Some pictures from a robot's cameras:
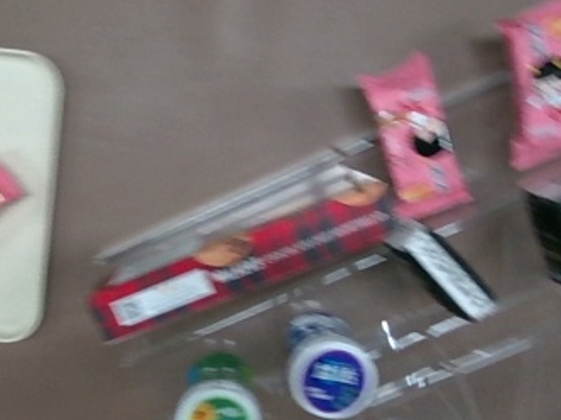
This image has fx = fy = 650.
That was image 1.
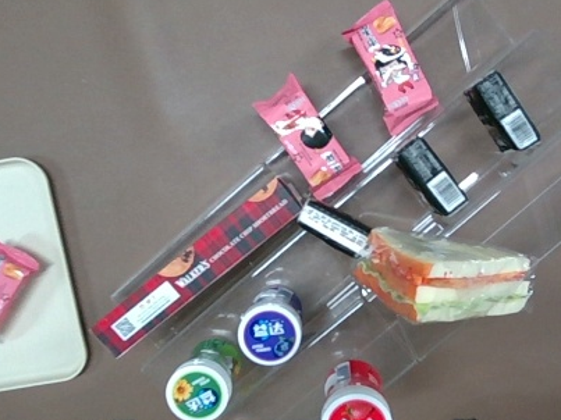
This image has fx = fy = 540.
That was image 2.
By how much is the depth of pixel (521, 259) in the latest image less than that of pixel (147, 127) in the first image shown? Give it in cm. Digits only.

15

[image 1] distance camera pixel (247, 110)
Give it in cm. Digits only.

58

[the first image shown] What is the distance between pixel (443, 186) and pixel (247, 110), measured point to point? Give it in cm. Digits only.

18

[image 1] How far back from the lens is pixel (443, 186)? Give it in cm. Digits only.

53

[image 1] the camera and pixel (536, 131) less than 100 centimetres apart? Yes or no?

Yes

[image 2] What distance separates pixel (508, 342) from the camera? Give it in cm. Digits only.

60

